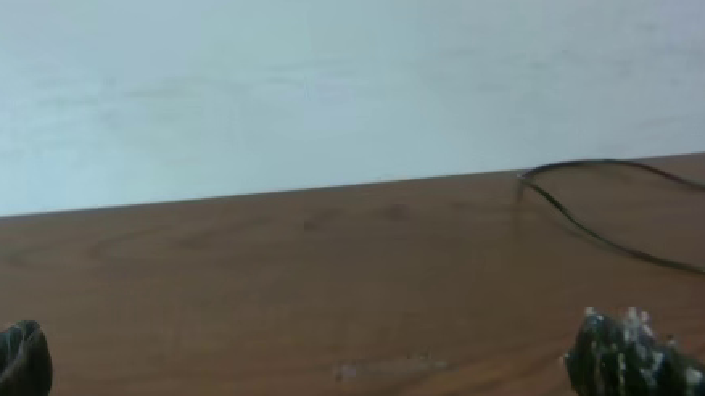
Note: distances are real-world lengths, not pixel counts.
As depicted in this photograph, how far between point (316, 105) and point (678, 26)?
418 mm

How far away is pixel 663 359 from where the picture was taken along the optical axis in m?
0.080

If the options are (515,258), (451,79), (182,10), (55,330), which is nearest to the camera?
(55,330)

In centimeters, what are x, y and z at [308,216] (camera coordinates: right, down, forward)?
(-5.2, 2.1, 59.7)

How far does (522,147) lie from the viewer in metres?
0.667

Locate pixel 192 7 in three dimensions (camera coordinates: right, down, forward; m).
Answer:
(-0.175, -0.209, 0.550)

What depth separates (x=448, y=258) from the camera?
0.513 metres

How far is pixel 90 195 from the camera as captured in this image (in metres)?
0.630

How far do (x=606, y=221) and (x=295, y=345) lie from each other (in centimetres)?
34.8

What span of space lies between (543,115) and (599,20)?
0.389 ft

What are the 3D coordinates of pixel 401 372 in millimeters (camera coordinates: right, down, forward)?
(34, 126, 386)

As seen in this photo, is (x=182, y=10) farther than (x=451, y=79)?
No

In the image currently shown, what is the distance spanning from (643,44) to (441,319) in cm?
42.2

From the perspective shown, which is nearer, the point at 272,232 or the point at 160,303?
the point at 160,303

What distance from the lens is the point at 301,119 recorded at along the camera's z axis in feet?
2.032

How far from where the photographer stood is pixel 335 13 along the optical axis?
0.571 metres

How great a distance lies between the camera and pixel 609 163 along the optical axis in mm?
680

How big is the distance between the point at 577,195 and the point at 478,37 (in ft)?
0.681

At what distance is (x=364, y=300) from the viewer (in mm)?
463

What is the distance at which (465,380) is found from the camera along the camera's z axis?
37.9 centimetres

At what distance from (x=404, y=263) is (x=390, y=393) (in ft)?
0.518

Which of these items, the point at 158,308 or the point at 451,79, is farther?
the point at 451,79

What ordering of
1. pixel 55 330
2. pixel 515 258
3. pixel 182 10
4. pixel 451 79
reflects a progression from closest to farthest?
pixel 55 330, pixel 515 258, pixel 182 10, pixel 451 79
